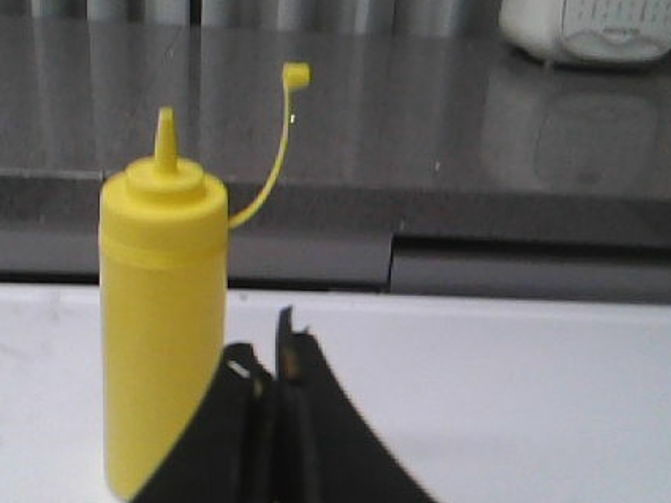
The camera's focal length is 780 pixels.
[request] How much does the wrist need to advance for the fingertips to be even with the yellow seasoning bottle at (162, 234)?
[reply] Roughly 226 millimeters ahead of the tips.
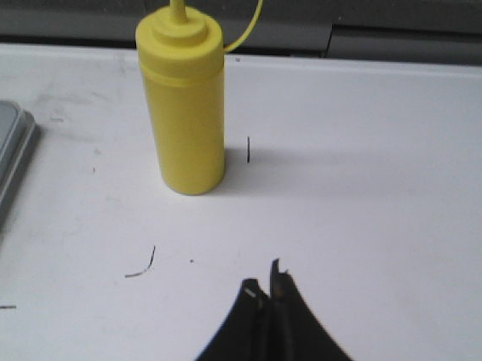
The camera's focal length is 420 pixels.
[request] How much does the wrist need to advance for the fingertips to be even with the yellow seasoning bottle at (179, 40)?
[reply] Roughly 202 millimeters ahead of the tips.
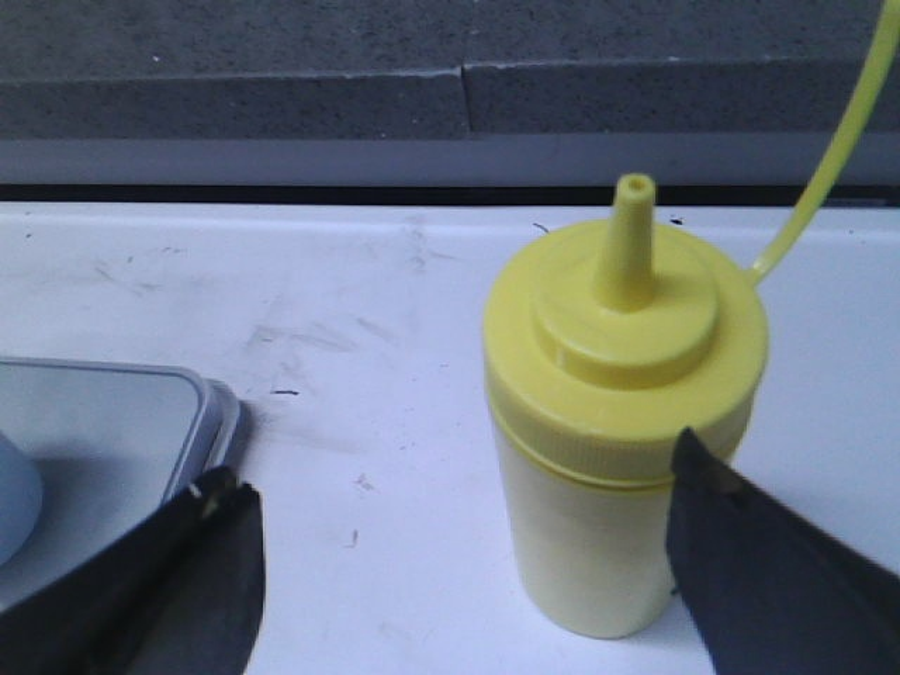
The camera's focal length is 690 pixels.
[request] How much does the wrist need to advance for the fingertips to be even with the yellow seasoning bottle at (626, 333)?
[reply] Roughly 28 millimeters ahead of the tips.
